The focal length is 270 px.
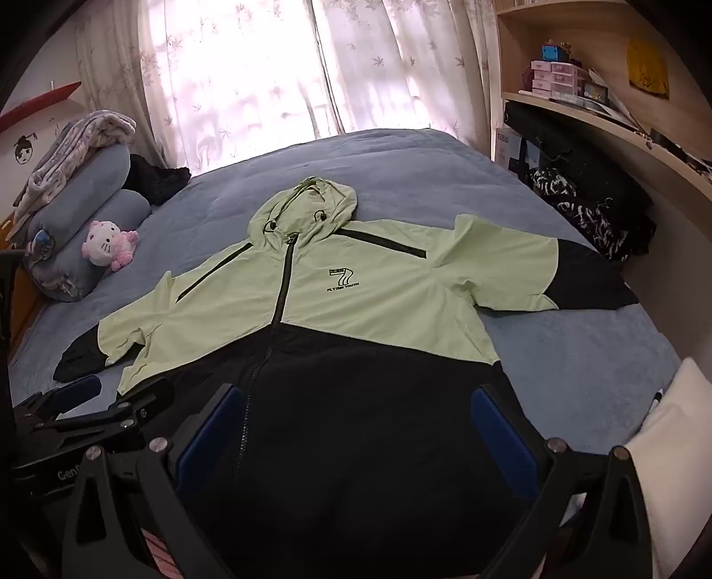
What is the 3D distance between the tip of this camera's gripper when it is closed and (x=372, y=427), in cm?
13.2

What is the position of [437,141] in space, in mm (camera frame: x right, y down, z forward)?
(324, -670, 926)

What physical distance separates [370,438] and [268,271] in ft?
1.168

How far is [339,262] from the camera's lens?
466 mm

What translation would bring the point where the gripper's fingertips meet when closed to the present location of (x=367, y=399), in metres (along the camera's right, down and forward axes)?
(0.009, 0.056, 0.131)

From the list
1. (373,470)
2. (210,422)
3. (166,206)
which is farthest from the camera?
(166,206)

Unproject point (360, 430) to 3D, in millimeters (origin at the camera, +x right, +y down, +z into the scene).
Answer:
(3, 114, 236)

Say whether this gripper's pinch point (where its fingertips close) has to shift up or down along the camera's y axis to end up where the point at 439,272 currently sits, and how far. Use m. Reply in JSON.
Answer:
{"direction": "up", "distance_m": 0.089}

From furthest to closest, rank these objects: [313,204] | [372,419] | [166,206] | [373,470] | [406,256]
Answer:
[166,206] → [313,204] → [406,256] → [372,419] → [373,470]

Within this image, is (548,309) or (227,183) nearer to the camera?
(548,309)

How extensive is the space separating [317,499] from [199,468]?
6.60 inches

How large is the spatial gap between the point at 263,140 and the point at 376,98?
62.3 cm

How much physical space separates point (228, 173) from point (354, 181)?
2.346ft

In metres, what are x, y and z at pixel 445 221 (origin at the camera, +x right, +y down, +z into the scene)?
(0.180, -0.174, 0.518)

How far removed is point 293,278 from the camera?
0.454m

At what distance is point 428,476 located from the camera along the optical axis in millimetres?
192

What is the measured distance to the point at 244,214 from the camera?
68.7cm

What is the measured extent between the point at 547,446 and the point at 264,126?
1.553m

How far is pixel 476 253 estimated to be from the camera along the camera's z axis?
424 mm

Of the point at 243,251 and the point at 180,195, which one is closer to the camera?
the point at 243,251

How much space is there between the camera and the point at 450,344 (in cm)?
30.4

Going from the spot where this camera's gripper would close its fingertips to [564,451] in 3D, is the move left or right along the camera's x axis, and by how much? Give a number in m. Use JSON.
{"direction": "right", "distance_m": 0.062}

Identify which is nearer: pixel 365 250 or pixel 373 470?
pixel 373 470

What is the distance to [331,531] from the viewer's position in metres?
0.168

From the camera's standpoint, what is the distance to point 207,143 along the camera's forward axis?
1.125 metres

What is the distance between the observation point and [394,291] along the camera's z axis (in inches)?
15.26

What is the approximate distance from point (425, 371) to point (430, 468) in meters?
0.106
